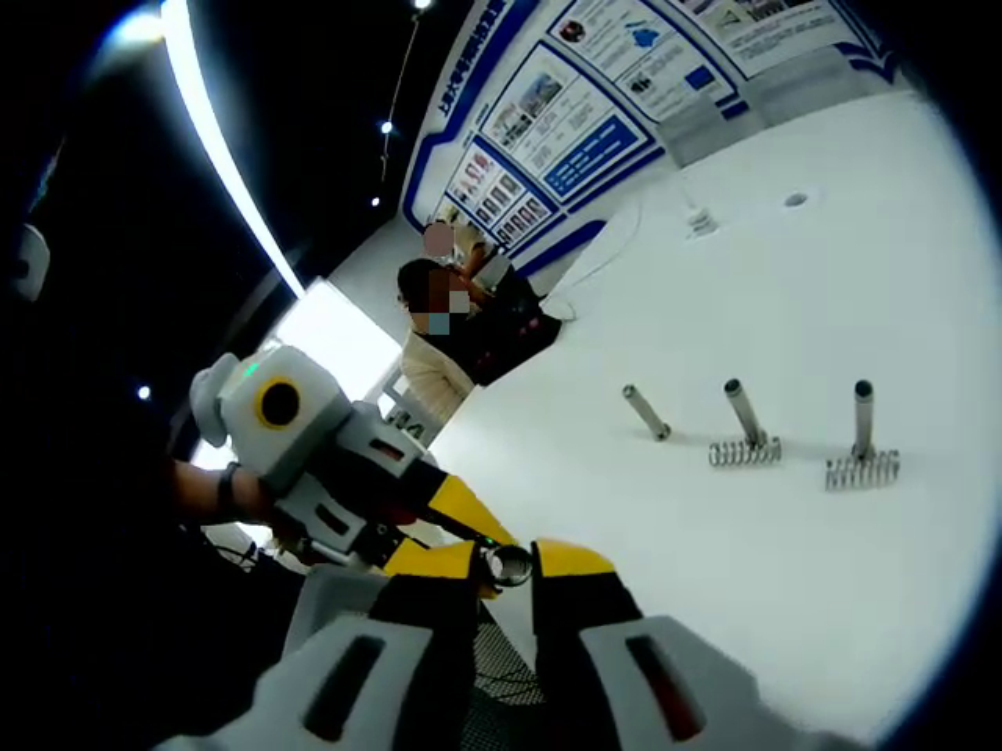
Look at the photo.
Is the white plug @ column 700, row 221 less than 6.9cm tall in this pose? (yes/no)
yes
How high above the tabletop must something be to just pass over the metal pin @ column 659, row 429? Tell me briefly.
It reaches 5.7cm.
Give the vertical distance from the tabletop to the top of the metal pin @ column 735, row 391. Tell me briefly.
Its top is 5.6cm up.
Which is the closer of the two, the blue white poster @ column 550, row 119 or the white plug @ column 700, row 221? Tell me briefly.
The nearer one is the white plug.
